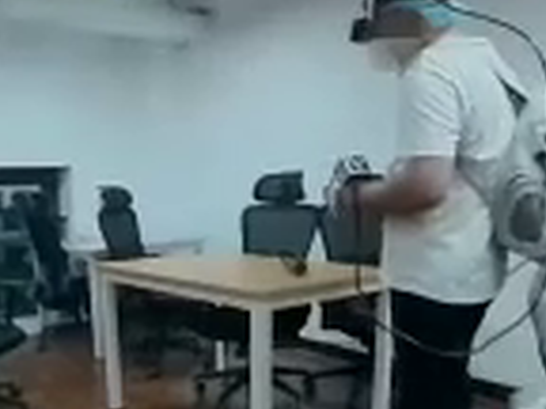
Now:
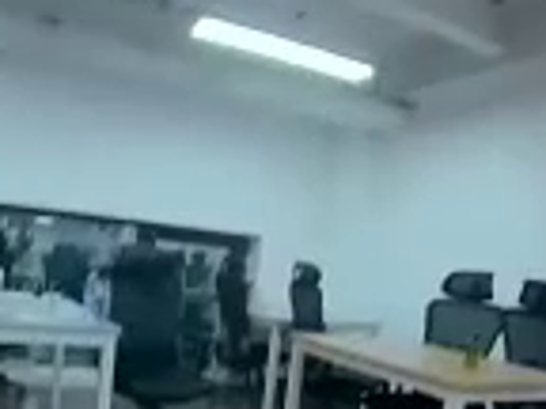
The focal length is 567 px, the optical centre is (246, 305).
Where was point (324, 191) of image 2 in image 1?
[131, 111]
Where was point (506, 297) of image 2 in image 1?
[318, 194]
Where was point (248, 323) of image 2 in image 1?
[65, 260]
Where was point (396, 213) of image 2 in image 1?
[205, 126]
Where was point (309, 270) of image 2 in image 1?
[117, 195]
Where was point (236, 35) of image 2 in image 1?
out of view
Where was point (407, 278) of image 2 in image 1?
[225, 191]
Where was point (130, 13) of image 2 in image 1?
out of view
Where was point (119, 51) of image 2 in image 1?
out of view
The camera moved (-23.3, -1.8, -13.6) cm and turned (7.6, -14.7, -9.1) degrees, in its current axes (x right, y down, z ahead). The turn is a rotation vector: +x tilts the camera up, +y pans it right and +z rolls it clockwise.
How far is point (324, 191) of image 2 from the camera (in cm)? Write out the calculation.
Same point in image 1: (131, 111)
Lens distortion: too large to triangulate
Depth by eye ≈ 502.6 cm
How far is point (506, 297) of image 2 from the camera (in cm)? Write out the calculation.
Same point in image 1: (318, 194)
Lens distortion: too large to triangulate
Depth by eye ≈ 340.6 cm
